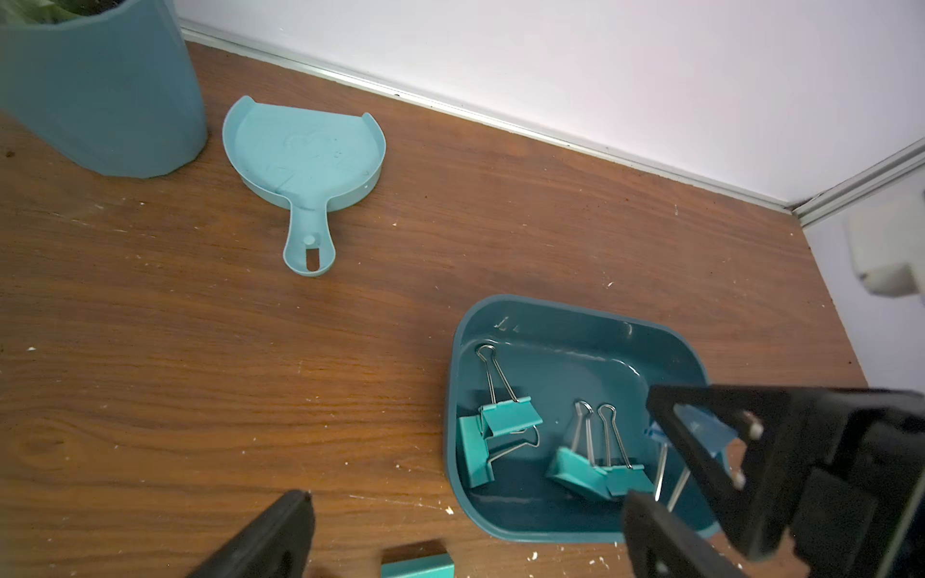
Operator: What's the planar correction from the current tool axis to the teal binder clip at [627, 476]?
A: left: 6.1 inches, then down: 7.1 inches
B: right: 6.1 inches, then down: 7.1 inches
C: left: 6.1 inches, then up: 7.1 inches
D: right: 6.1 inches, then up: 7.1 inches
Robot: B: right: 6.1 inches, then down: 7.1 inches
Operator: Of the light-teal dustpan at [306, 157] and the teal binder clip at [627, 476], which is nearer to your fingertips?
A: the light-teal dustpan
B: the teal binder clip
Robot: B: the teal binder clip
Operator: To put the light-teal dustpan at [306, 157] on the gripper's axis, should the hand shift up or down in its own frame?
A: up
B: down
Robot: A: up
